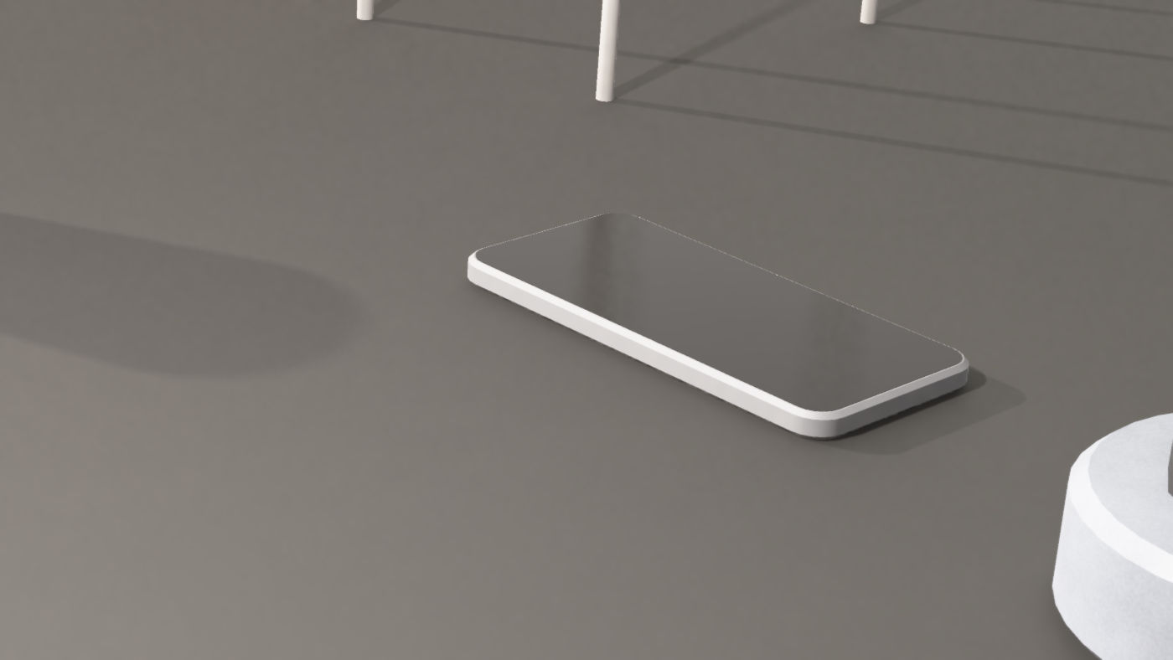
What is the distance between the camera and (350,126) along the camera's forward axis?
36.17 inches

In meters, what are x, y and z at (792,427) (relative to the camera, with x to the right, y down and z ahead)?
(0.055, 0.026, 0.710)

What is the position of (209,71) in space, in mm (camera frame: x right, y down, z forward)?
(-136, -93, 964)

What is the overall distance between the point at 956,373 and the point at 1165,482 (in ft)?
0.419

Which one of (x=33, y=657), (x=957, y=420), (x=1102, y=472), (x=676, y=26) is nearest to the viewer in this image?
(x=33, y=657)

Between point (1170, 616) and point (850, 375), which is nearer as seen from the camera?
point (1170, 616)

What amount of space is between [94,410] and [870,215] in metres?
0.288

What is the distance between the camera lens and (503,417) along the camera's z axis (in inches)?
27.97

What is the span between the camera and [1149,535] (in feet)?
1.947

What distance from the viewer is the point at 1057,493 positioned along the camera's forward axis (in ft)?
2.265

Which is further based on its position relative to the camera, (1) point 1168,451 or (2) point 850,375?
(2) point 850,375

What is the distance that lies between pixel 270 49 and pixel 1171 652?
50.6 cm

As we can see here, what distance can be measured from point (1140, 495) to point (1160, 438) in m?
0.034

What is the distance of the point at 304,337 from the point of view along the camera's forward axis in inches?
29.52

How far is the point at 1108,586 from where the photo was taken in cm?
59.8

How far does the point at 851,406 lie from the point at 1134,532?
0.131 meters

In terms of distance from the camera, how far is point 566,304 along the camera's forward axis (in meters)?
0.765

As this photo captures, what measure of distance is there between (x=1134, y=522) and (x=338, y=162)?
36.6 centimetres

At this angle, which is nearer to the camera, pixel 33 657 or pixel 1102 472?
pixel 33 657

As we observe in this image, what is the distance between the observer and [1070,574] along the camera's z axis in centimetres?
61.5

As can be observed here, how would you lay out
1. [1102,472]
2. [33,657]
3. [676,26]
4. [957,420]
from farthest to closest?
[676,26]
[957,420]
[1102,472]
[33,657]

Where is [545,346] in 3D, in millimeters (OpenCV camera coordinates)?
(-11, 5, 756)

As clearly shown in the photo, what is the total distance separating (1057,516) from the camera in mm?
678
